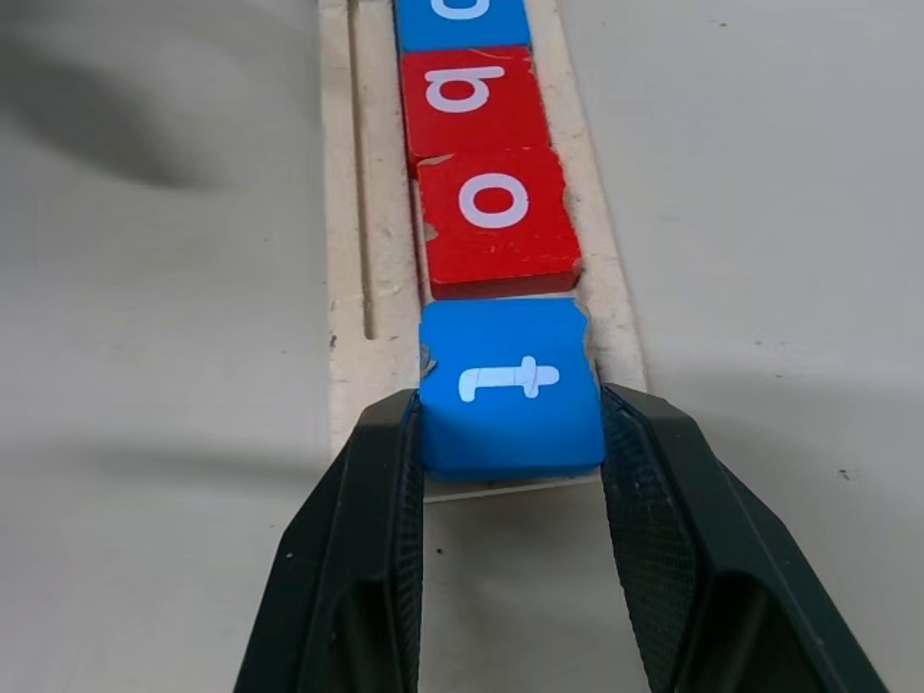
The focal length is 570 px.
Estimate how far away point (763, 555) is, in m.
0.06
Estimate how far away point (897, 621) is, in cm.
9.6
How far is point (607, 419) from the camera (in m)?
0.09
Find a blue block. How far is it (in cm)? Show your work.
Pixel: (508, 383)
Edges: (420, 391), (598, 387)
Size in pixels = sqrt((598 - 420)**2 + (391 - 387)**2) = 178 px
Real size ~ 2.9 cm
Distance from the camera = focal length * real size / size in pixels = 570 * 2.9 / 178 = 9.3 cm
